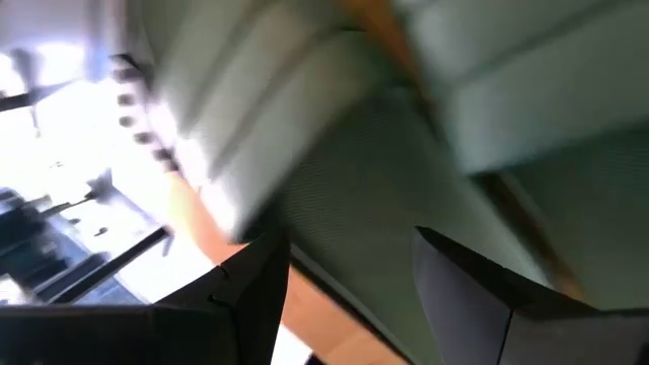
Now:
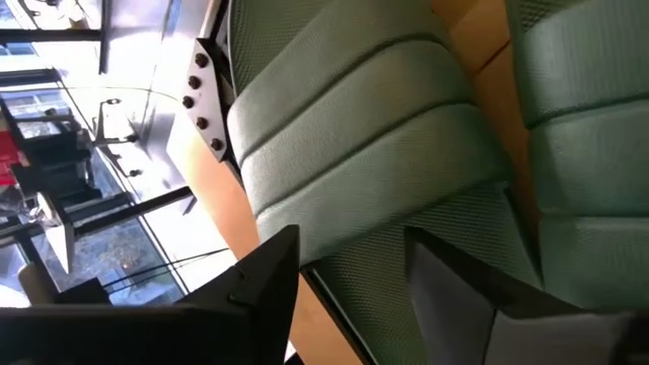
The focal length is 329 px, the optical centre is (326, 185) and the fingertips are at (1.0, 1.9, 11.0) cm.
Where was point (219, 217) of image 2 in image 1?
[199, 236]
